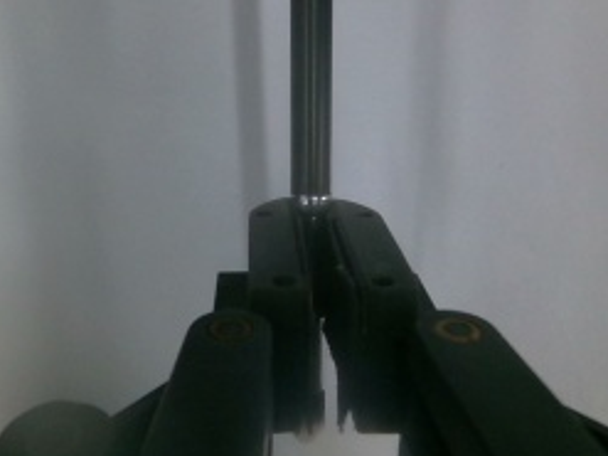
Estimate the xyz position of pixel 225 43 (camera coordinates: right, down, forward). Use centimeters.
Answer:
(-2.3, -5.3, 15.1)

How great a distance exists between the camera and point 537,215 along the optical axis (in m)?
0.16

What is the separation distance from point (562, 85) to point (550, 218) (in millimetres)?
38

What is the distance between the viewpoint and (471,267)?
161 mm

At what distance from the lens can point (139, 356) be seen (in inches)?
6.31

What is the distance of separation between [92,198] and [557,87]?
0.452 feet

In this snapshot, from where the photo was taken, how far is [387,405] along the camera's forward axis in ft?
0.23

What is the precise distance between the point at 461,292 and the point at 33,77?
14.1cm

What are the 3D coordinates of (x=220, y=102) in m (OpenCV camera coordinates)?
(-0.024, -0.036, 0.153)

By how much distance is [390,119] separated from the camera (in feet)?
0.51

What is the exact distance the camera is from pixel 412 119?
15.5 centimetres

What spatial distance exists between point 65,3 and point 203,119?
0.171 ft

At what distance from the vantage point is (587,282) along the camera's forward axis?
0.532 feet

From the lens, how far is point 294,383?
0.07 meters

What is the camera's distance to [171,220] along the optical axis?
0.16m

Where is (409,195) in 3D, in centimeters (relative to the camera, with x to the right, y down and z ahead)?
(3.0, -0.9, 15.8)

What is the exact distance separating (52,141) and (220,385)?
12.5 cm

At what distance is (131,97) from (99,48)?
0.02m
